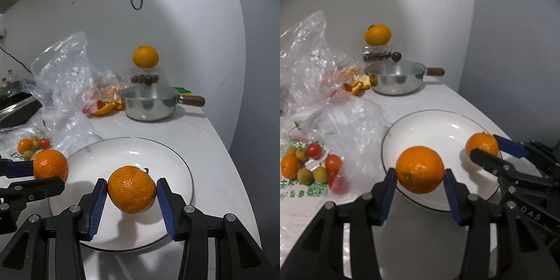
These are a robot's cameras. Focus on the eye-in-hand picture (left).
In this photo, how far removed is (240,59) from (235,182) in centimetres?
61.8

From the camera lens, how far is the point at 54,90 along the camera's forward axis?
371mm

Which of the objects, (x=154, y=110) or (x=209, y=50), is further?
(x=209, y=50)

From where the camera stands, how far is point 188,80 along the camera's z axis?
57.9cm

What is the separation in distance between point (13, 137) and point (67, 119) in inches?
9.31

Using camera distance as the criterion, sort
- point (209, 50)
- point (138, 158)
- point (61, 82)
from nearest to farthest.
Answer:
1. point (138, 158)
2. point (61, 82)
3. point (209, 50)

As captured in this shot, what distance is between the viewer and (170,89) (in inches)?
15.11

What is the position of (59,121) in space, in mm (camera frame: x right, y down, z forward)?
(-152, -37, 239)

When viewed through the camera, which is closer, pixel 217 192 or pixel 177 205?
pixel 177 205

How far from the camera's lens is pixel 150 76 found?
0.485 metres

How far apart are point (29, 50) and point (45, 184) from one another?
937 mm

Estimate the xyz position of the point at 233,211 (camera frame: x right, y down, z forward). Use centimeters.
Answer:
(12.2, 9.1, 14.0)

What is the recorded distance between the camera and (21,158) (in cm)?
24.6

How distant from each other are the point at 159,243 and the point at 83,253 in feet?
0.267

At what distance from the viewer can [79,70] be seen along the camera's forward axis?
37.2cm

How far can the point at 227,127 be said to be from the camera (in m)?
0.657

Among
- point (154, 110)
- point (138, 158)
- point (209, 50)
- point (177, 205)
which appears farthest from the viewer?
point (209, 50)

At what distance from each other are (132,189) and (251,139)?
44.6cm

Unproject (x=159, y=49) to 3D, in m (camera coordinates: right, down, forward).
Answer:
(0.089, -0.387, 0.525)

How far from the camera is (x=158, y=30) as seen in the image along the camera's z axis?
1.568 ft

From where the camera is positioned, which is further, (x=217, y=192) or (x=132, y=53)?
(x=132, y=53)

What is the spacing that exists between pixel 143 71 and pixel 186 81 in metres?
0.213

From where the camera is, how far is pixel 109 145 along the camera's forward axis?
0.769ft
